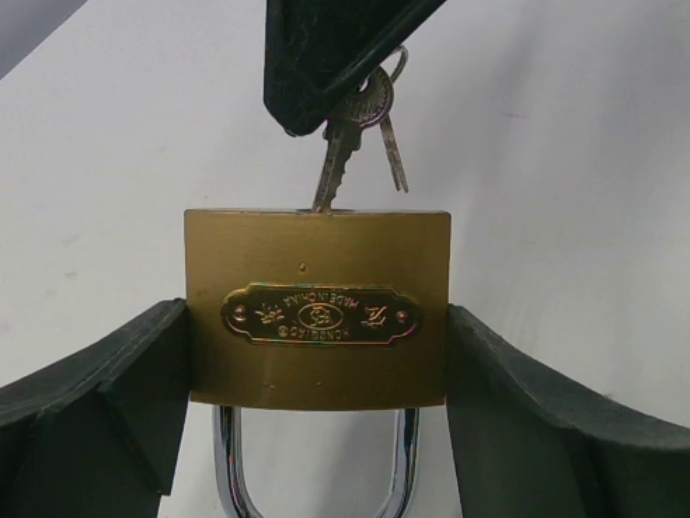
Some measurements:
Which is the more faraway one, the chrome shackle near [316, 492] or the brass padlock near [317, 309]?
It would be the chrome shackle.
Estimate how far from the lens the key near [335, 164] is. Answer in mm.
Maybe 144 mm.
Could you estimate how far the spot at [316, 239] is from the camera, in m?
Roughly 0.135 m from the viewpoint.
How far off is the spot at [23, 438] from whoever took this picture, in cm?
Somewhere near 6.5 cm.
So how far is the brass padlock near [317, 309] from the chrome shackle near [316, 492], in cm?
Just about 11.7 cm.
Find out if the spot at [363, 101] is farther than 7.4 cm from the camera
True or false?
true
